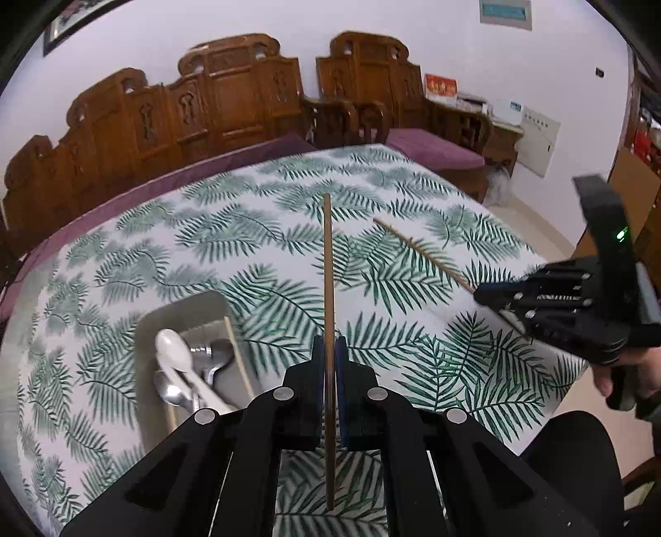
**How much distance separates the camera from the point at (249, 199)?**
0.500 meters

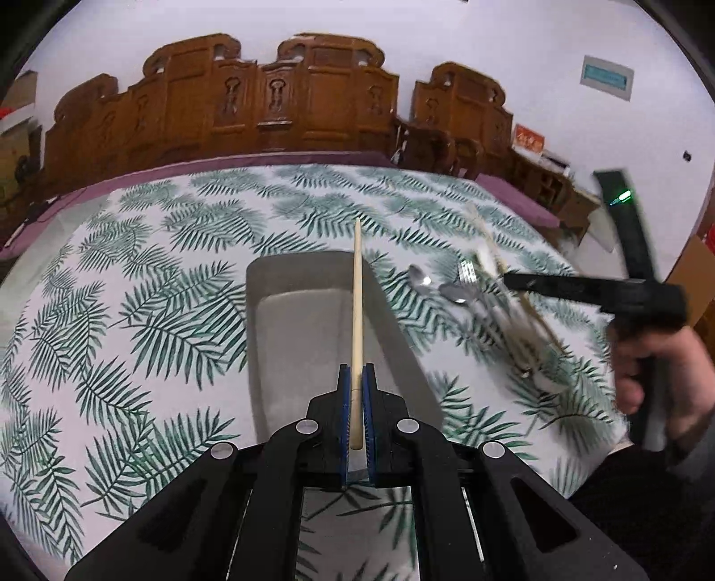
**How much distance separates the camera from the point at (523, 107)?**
1.216 meters

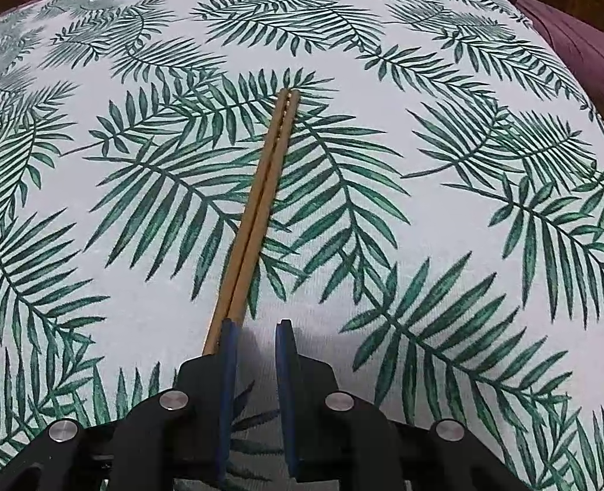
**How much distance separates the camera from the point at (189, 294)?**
0.144 meters

